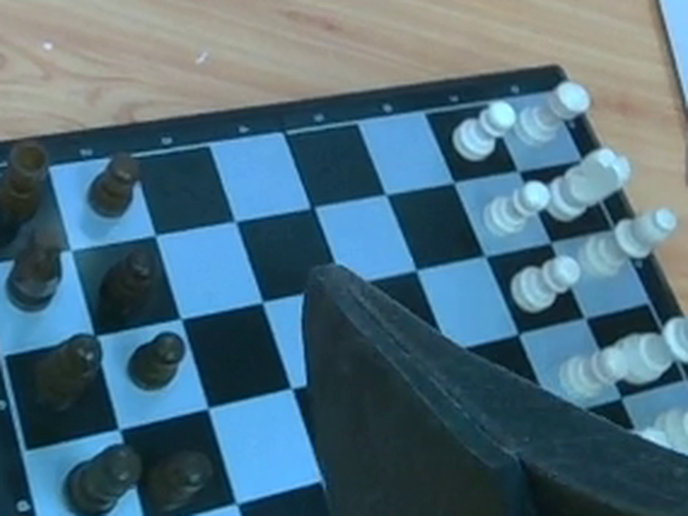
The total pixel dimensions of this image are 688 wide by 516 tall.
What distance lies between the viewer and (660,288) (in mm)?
455

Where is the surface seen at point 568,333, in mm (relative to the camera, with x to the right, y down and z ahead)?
(81, 27, 426)

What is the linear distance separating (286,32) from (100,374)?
180mm

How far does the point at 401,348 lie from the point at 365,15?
376 millimetres

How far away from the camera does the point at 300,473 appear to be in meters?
0.358

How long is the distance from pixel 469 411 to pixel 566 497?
0.024 m

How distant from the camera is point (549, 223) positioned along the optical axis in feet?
1.455

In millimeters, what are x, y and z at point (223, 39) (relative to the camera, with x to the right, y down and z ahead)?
(-50, -91, 431)

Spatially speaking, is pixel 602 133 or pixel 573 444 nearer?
pixel 573 444

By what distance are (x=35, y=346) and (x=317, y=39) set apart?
7.56 inches

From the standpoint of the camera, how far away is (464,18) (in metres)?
0.491

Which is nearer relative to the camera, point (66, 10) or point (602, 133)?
point (66, 10)

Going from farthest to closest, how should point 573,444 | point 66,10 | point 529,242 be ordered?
point 529,242 > point 66,10 > point 573,444

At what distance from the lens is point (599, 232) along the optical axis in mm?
451

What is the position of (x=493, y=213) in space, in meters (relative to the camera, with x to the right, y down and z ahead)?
(0.055, -0.018, 0.424)

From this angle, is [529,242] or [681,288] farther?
[681,288]

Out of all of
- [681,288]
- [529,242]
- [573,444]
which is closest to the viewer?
[573,444]

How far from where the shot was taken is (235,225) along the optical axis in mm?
382

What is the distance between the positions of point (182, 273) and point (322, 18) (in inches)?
5.92

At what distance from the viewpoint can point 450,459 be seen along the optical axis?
0.297ft

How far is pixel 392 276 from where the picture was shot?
402 mm

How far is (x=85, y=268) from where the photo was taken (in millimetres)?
351

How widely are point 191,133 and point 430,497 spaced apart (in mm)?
307
